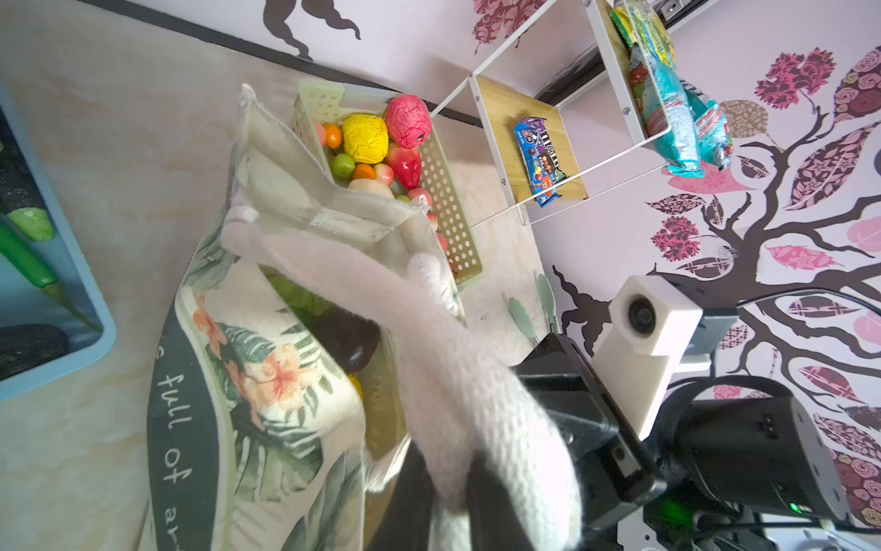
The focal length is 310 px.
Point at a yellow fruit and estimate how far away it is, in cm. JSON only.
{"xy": [365, 132], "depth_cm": 43.8}
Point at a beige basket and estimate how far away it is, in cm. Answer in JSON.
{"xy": [328, 100], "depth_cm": 40.7}
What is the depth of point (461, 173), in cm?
65.9
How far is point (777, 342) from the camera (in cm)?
54.3
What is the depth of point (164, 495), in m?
0.220
